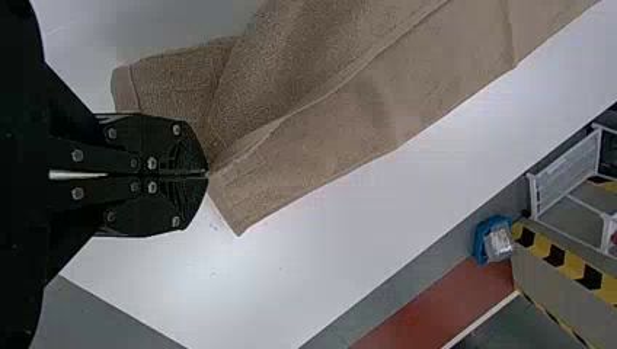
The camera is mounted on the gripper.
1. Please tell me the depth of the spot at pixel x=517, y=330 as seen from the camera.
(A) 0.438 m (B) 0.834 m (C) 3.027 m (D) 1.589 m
(C)
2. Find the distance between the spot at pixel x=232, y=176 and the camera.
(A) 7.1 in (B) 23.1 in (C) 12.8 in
(C)
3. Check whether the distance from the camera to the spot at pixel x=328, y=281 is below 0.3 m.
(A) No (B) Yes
(A)
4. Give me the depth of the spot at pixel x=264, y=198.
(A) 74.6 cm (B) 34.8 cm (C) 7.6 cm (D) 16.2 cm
(B)
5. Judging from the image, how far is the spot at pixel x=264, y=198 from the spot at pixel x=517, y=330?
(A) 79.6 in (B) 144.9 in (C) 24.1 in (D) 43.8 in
(B)
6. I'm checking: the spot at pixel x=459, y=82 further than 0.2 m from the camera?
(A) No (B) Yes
(B)
